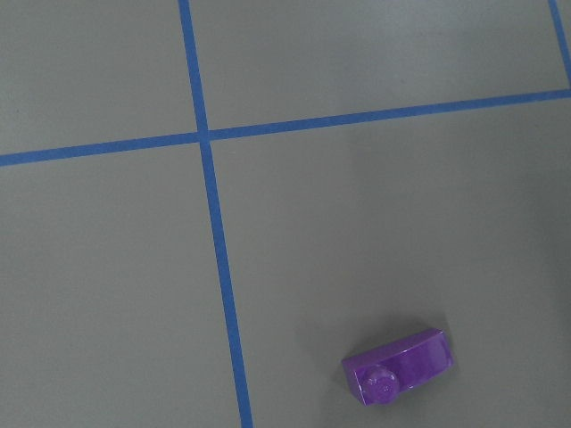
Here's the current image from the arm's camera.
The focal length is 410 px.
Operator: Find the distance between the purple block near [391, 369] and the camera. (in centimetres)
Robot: Estimated at 34.2 centimetres.
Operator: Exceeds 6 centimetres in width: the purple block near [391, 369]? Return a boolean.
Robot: False
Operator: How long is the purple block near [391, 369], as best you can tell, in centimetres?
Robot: 9.4 centimetres or so.
